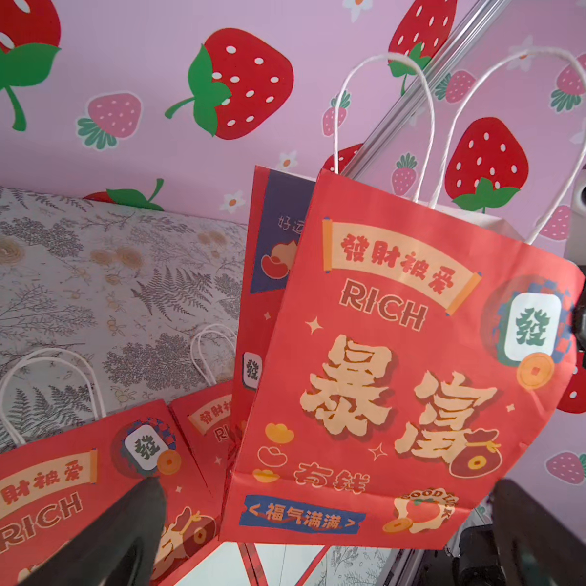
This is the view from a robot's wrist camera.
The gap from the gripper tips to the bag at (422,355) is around 10.2 centimetres.
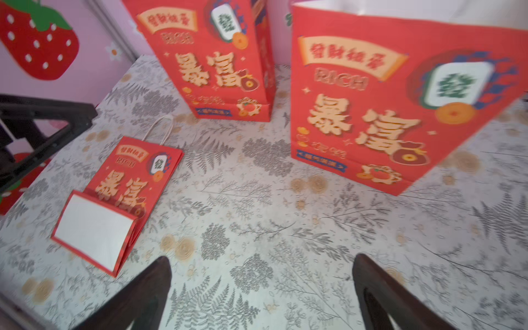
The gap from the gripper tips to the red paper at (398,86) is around 21.8 centimetres.
